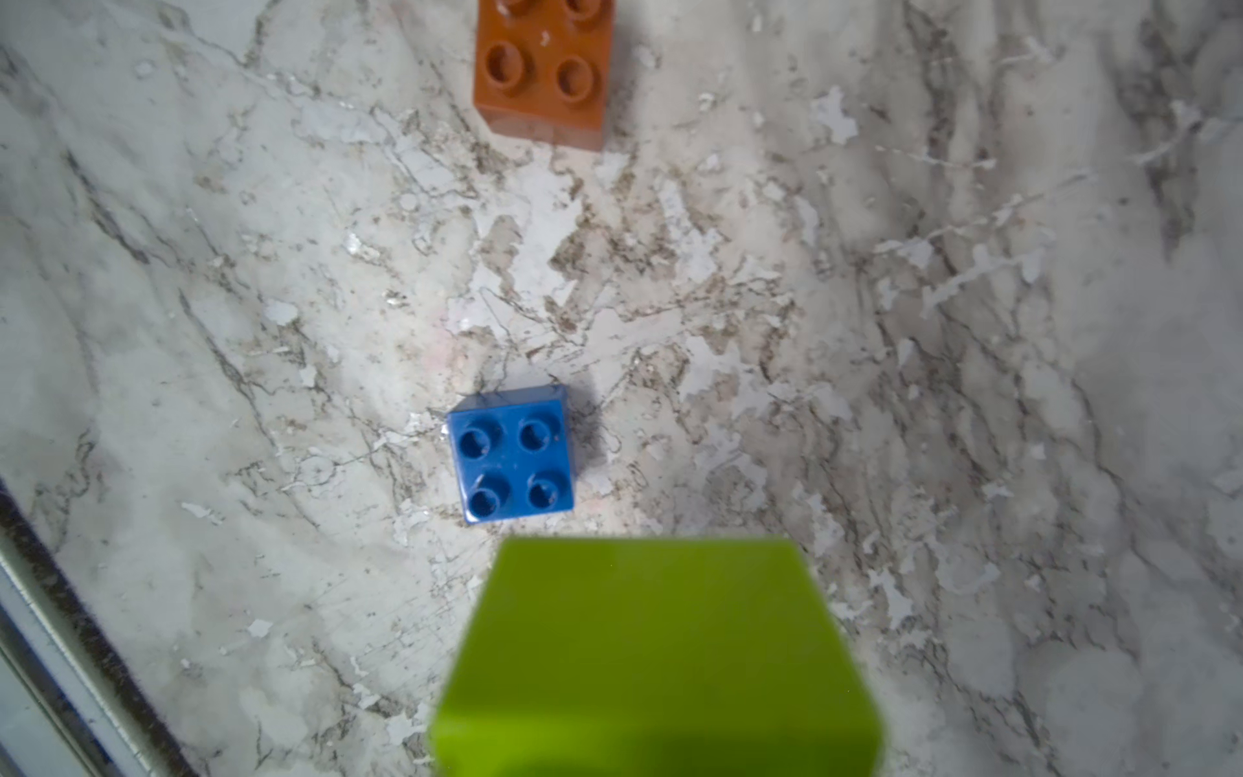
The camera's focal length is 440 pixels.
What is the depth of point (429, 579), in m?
0.149
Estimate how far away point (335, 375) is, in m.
0.134
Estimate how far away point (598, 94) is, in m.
0.106
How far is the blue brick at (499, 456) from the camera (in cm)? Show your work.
Physical size ≈ 3.2 cm
Edge pixels: (454, 462), (570, 447)
Size in the image = √((570 - 454)² + (462 - 447)²) = 117 px
Distance from the camera = focal length × physical size / size in the image = 440 × 3.2 / 117 = 12.0 cm
